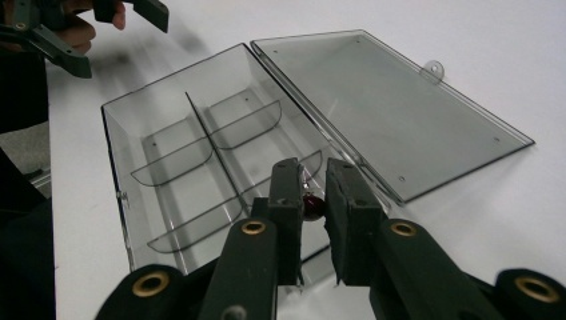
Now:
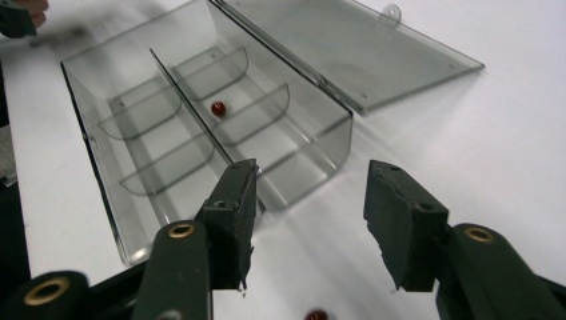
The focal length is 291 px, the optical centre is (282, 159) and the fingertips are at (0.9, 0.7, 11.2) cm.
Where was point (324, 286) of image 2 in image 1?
out of view
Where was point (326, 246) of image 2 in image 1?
out of view
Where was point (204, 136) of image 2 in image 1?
[235, 199]
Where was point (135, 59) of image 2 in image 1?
[171, 95]
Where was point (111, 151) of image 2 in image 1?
[141, 202]
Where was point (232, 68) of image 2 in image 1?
[266, 118]
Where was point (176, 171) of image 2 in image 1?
[204, 229]
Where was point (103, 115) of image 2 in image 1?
[136, 157]
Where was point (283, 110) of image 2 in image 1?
[315, 171]
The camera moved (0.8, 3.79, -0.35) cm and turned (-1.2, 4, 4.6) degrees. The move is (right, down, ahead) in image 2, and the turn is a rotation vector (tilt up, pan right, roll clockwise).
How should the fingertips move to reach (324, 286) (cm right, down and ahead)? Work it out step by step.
Same point in image 1: out of view, so can't triangulate
Depth ≈ 14.2 cm
Right of the camera = (x - centre x) * depth / focal length = (324 - 282) * 14.2 / 291 = 2.0 cm
Down from the camera = (y - centre y) * depth / focal length = (286 - 159) * 14.2 / 291 = 6.2 cm
Offset = (right, down, depth) - fingertips = (2.0, 6.2, 14.2) - (0.9, 0.7, 11.2) = (1.1, 5.5, 3.0) cm
Is that point where the fingertips would close? no
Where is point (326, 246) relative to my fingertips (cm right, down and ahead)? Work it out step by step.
Same point in image 1: out of view, so can't triangulate
Depth ≈ 15.2 cm
Right of the camera = (x - centre x) * depth / focal length = (326 - 282) * 15.2 / 291 = 2.3 cm
Down from the camera = (y - centre y) * depth / focal length = (246 - 159) * 15.2 / 291 = 4.5 cm
Offset = (right, down, depth) - fingertips = (2.3, 4.5, 15.2) - (0.9, 0.7, 11.2) = (1.4, 3.8, 4.0) cm
Is that point where the fingertips would close? no
